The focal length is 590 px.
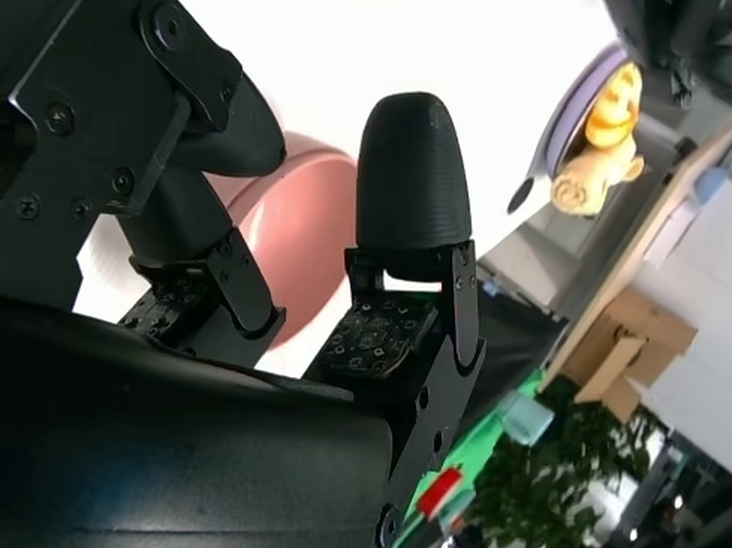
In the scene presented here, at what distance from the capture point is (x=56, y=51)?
0.07 metres

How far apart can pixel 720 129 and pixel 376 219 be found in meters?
2.08

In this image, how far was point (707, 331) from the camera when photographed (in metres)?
2.03

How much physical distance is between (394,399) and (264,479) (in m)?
0.05

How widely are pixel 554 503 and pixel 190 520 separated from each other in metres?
3.79

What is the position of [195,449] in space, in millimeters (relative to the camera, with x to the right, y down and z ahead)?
(-18, 19, 64)

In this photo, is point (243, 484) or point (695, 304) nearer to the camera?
point (243, 484)

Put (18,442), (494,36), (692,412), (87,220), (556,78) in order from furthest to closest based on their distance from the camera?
(692,412) → (556,78) → (494,36) → (87,220) → (18,442)

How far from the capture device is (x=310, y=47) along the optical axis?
1.073 feet

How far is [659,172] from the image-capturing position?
1.67 m

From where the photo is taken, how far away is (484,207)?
697 millimetres

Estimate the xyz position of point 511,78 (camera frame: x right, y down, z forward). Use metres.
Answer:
(0.136, -0.183, 0.545)

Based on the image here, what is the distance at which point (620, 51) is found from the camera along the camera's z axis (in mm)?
644

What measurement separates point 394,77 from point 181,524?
1.253 feet

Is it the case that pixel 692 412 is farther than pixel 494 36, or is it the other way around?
pixel 692 412

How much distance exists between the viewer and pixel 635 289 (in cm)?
212.8

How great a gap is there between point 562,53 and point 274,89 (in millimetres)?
391

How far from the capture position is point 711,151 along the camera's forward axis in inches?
65.78

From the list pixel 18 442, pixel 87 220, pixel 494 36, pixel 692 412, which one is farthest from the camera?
pixel 692 412

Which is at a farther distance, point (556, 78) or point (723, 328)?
point (723, 328)

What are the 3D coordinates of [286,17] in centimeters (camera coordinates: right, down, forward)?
(-4.0, -13.0, 30.3)

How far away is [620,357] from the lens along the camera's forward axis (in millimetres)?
1980
